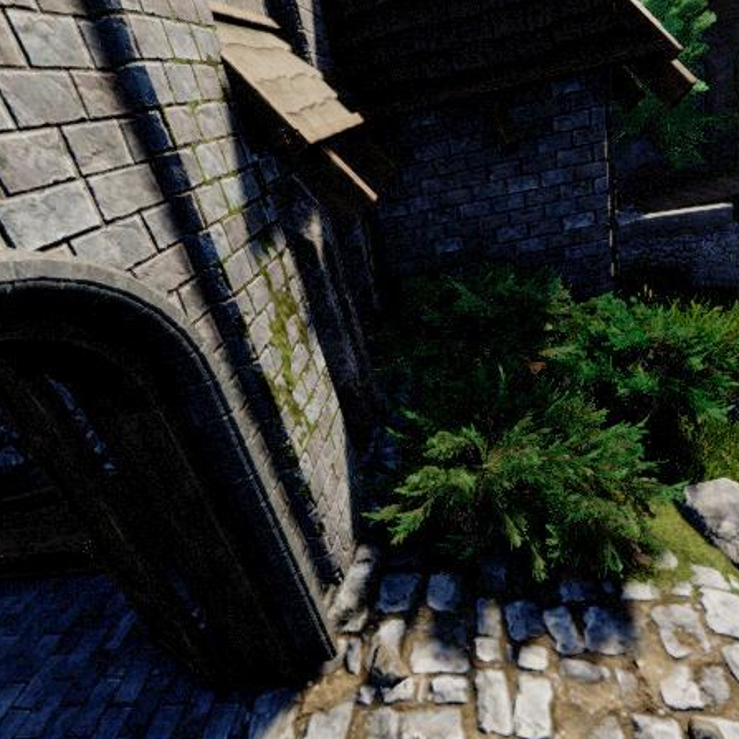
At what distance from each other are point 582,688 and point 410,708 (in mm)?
1004

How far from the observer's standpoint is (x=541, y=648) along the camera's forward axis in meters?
3.29

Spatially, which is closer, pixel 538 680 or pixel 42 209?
pixel 42 209

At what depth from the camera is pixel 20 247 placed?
1795 mm

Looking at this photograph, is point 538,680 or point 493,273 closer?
point 538,680

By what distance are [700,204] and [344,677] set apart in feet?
71.2

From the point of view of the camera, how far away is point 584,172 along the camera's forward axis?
5.84 metres

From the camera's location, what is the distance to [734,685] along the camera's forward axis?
9.36ft

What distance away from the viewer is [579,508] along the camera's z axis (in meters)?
3.54

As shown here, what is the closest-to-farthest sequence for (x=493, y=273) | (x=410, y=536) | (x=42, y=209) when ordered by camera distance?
(x=42, y=209) < (x=410, y=536) < (x=493, y=273)

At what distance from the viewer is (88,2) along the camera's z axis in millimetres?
2248

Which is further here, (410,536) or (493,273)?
(493,273)

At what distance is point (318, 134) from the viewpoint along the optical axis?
343 centimetres

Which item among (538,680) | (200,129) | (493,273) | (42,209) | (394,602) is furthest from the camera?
(493,273)

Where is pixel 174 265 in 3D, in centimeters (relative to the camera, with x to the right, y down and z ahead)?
(-91, -50, 258)

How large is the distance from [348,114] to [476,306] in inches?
83.0

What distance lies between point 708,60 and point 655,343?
78.4 feet

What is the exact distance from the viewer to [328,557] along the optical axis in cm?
367

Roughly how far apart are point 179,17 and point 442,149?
3840mm

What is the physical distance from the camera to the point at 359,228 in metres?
5.66

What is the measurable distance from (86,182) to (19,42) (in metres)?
0.47

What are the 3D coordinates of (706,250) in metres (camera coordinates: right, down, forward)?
(11.24, -3.97, 16.56)

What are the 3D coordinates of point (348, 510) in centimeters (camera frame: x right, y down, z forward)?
(-14, 106, 409)
